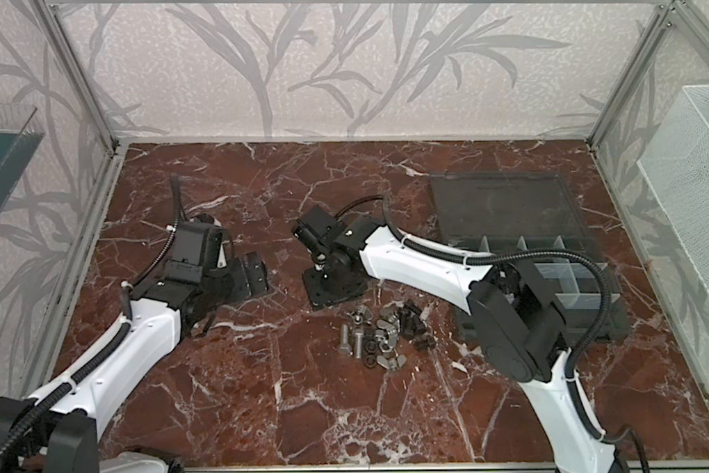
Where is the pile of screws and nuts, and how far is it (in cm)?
(381, 338), 91.2 cm
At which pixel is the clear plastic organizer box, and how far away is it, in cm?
(493, 214), 110.4 cm
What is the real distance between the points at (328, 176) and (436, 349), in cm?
45.3
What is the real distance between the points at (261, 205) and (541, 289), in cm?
67.1
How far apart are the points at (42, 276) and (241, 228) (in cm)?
39.9
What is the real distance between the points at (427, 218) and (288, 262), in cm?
31.1
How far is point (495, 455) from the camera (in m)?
0.803
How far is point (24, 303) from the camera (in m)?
0.950
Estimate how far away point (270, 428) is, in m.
0.827
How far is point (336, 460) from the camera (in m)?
0.796
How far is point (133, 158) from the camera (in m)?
1.214
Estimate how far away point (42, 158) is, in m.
1.014
